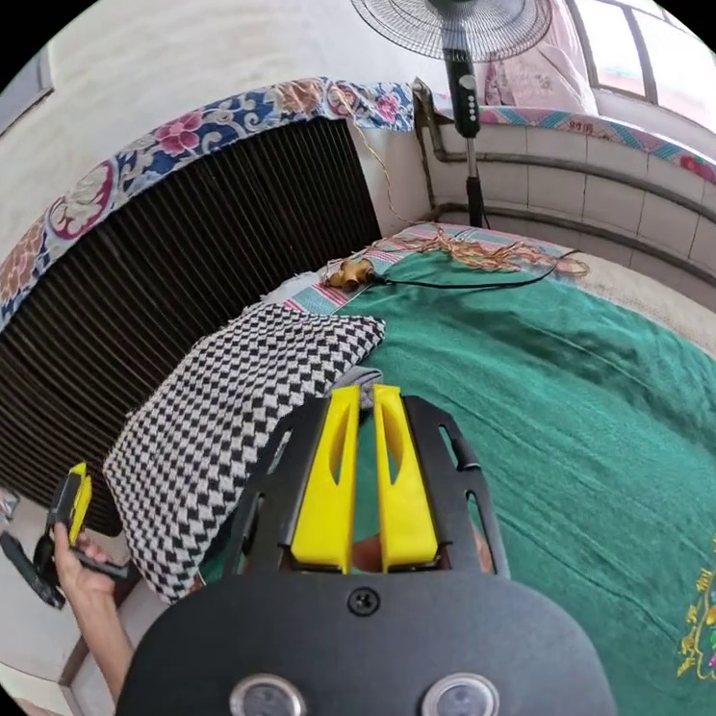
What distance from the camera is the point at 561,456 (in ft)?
0.836

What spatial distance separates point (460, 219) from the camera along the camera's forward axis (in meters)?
1.242

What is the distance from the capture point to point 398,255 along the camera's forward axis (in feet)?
2.322

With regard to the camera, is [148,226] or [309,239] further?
[309,239]

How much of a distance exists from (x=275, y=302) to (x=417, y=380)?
1.394 feet

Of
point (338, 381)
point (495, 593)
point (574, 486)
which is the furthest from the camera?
point (338, 381)

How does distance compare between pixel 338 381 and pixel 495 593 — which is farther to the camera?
pixel 338 381

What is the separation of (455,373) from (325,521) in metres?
0.371

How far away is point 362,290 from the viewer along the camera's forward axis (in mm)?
650

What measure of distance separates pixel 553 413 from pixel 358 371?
27.9 centimetres

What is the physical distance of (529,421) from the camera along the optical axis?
0.305 metres

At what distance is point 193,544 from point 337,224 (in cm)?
85.2

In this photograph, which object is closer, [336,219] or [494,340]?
[494,340]

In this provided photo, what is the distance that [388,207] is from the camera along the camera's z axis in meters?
0.947

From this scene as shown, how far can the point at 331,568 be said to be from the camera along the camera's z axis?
53 mm

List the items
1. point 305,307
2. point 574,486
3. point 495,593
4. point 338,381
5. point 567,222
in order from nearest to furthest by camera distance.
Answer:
1. point 495,593
2. point 574,486
3. point 338,381
4. point 305,307
5. point 567,222

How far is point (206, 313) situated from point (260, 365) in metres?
0.322

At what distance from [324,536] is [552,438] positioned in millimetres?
338

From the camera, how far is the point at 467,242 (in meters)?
0.681

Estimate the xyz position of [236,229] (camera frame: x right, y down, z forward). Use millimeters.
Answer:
(-297, -323, 600)

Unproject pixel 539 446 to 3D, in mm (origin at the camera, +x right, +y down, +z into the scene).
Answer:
(225, 102, 277)

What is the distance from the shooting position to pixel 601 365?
31.5cm

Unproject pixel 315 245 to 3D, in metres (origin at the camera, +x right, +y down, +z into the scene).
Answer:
(-0.126, -0.334, 0.773)
